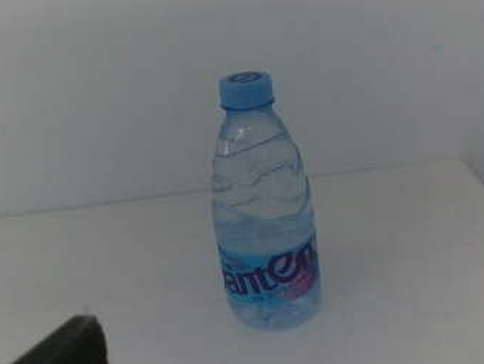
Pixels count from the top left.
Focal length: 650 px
<question>If a robot planned a grasp for the blue cap at x=245, y=87 assuming it was the size of the bottle at x=261, y=189, would it underestimate or overestimate the object's width?</question>
<answer>overestimate</answer>
<question>Would placing the blue cap at x=245, y=87 require more free space than placing the bottle at x=261, y=189?</question>
<answer>no</answer>
